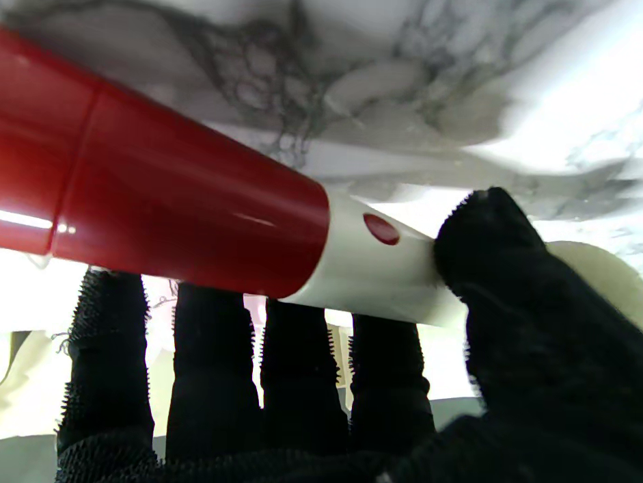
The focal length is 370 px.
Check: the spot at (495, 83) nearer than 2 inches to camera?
no
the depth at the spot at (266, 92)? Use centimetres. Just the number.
7.9
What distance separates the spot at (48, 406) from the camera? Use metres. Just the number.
0.482
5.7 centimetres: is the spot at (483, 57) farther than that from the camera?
yes
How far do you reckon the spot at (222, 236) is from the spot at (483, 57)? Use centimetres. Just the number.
6.3
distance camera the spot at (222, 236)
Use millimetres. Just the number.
68
